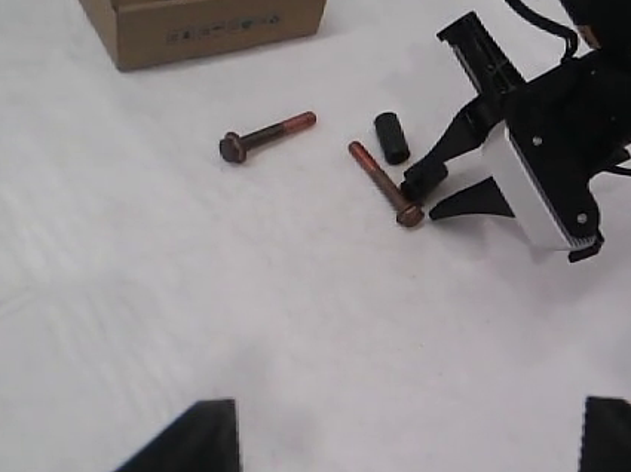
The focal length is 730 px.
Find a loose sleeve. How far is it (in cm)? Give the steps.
Position in the image: (394, 135)
Opposite edges: (383, 113), (400, 163)
Size in pixels = sqrt((400 - 383)**2 + (163 - 113)**2) = 53 px
Actual size ~ 3.9 cm
Distance = focal length * actual size / size in pixels = 730 * 3.9 / 53 = 53.7 cm
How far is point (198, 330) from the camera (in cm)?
42.0
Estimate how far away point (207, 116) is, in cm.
49.6
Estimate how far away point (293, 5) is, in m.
0.52
